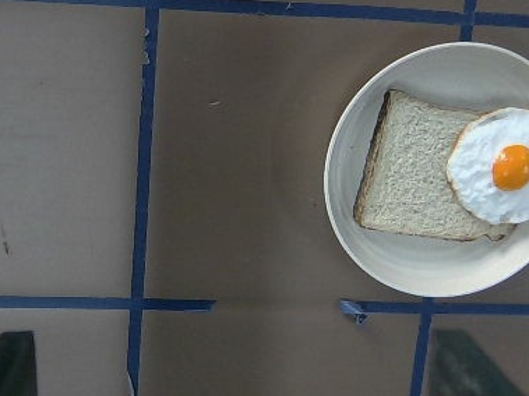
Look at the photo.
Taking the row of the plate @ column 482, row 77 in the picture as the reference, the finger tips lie below it.
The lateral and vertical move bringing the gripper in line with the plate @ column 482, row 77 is 217 millimetres right and 49 millimetres up.
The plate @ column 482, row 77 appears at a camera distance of 492 millimetres.
